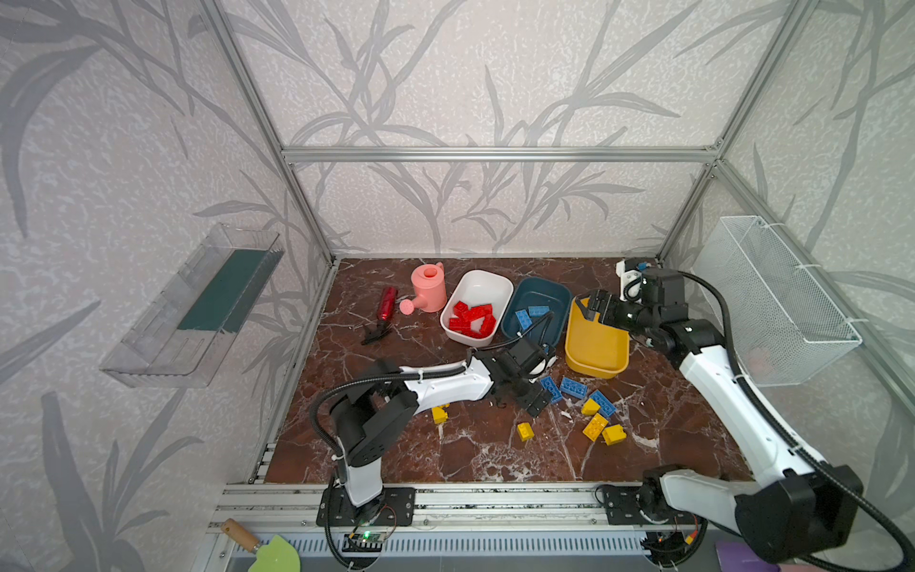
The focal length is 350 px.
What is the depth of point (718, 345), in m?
0.524
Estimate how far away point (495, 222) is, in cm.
117.4
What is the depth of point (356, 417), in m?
0.483
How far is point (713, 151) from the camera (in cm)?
95.0
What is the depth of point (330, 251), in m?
1.247
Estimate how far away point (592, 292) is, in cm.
70.5
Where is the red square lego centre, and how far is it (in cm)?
(460, 309), 103.9 cm
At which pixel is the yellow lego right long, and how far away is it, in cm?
(593, 429), 84.9 cm
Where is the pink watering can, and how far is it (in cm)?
(429, 281), 101.3 cm
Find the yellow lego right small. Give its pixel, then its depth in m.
(590, 407), 0.869 m
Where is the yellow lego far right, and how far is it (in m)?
(615, 434), 0.830 m
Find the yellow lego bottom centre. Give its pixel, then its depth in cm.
(525, 432), 82.9 cm
